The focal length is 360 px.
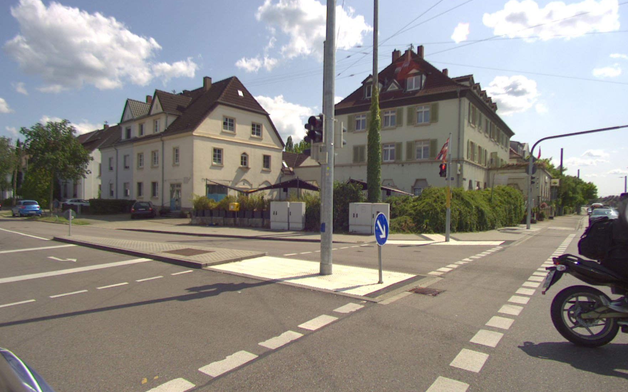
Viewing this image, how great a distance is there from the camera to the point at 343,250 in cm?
1142

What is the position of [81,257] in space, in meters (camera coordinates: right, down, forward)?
(-6.20, 1.61, 9.49)

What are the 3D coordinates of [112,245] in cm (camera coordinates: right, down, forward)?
(-625, 151, 1098)

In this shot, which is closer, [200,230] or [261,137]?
[200,230]

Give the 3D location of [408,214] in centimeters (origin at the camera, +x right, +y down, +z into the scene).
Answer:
(488, 93, 1824)

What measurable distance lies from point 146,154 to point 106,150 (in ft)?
32.6

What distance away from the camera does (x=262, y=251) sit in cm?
1072

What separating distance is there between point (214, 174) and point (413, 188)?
17661 millimetres

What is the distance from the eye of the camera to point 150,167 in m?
35.1

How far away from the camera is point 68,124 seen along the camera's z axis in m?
29.1

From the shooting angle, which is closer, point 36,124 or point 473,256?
point 473,256

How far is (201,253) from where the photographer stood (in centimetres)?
937

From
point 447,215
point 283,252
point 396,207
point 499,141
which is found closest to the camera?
point 283,252

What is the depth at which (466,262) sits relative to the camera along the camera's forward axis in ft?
30.4

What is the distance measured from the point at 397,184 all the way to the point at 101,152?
118 ft

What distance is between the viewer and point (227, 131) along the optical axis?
108 ft

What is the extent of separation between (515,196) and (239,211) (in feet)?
58.3

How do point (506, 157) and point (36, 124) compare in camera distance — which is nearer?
point (36, 124)

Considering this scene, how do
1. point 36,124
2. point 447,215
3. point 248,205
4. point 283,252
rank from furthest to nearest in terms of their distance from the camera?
1. point 36,124
2. point 248,205
3. point 447,215
4. point 283,252

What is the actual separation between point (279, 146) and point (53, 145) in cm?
1967

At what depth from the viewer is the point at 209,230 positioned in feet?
63.8

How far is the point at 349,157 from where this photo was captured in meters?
34.8

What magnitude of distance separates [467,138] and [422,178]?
469 centimetres
